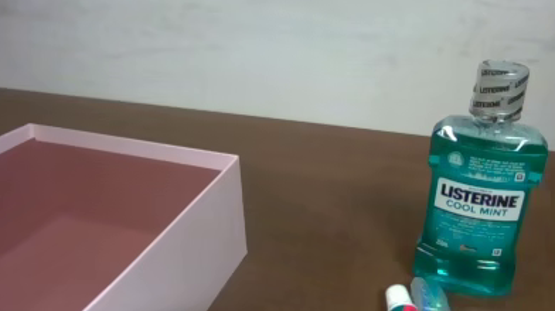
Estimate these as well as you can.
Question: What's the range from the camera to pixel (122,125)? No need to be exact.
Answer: Depth: 66 centimeters.

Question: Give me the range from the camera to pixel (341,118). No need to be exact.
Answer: It's 64 centimeters away.

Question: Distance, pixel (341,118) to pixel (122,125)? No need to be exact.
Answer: About 30 centimeters.

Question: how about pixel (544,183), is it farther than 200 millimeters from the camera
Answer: yes

